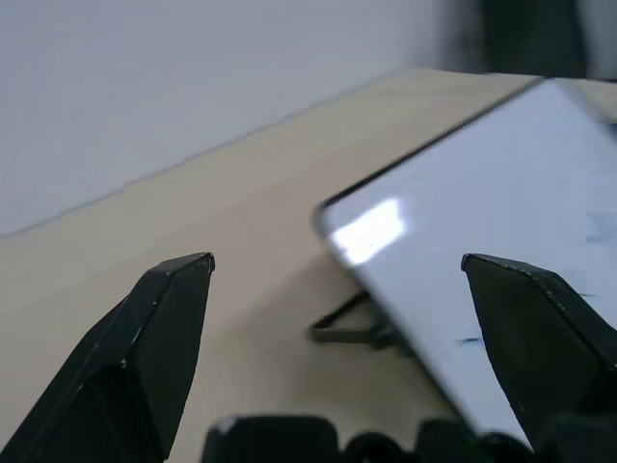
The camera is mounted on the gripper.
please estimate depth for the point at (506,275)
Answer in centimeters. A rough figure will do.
8

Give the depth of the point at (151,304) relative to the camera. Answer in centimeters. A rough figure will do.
7

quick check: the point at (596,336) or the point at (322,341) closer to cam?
point at (596,336)

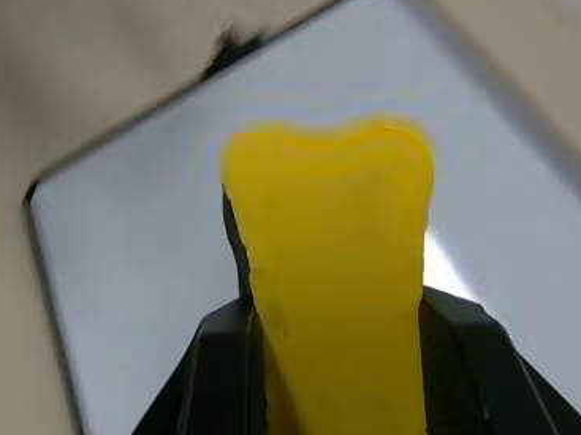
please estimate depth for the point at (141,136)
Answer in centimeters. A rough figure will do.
26

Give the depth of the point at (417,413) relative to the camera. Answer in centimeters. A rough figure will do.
9

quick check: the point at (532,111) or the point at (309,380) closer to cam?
point at (309,380)

